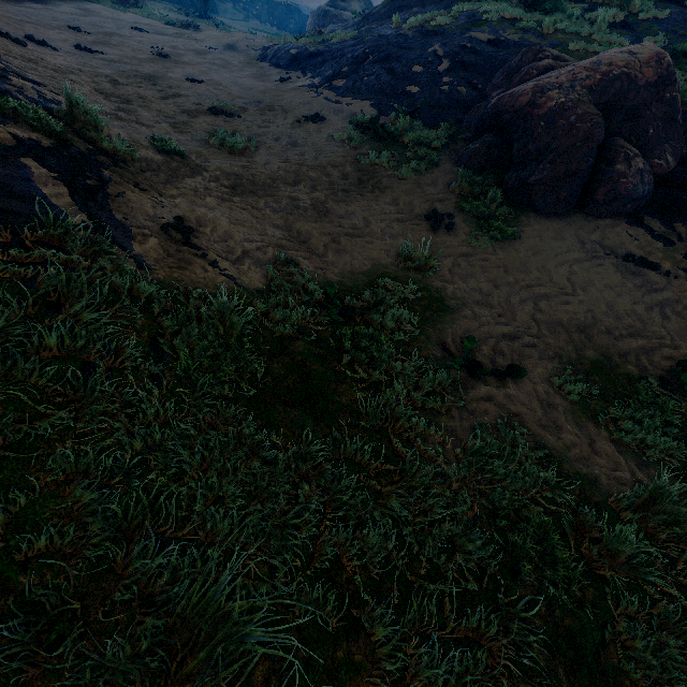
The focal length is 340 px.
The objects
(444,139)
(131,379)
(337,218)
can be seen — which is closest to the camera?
(131,379)

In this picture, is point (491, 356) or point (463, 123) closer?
point (491, 356)

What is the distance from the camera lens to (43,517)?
130 cm

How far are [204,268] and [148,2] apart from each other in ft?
139

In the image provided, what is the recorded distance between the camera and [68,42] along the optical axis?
1084cm

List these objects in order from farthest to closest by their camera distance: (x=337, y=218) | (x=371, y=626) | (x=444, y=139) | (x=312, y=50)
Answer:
1. (x=312, y=50)
2. (x=444, y=139)
3. (x=337, y=218)
4. (x=371, y=626)

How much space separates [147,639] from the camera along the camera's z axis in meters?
1.18

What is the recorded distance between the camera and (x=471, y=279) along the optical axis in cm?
529

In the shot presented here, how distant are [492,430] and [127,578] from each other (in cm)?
282

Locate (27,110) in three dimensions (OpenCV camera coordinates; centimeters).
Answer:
(-315, -232, 342)

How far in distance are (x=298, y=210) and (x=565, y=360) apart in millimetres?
4489

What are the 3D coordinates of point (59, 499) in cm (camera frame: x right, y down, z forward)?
(-114, 63, 138)

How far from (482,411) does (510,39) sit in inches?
532

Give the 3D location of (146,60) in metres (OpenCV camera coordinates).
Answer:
(-6.73, -9.67, 11.74)

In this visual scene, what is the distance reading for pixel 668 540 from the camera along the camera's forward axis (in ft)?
9.06

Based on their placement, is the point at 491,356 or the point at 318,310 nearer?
the point at 318,310

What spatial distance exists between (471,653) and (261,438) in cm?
157

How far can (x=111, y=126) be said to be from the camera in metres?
5.57

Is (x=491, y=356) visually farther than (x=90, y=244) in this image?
Yes

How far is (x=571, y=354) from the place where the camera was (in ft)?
14.4

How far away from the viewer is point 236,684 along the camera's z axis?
50.6 inches

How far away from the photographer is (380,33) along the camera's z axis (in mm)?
13672

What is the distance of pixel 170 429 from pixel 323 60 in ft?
58.8
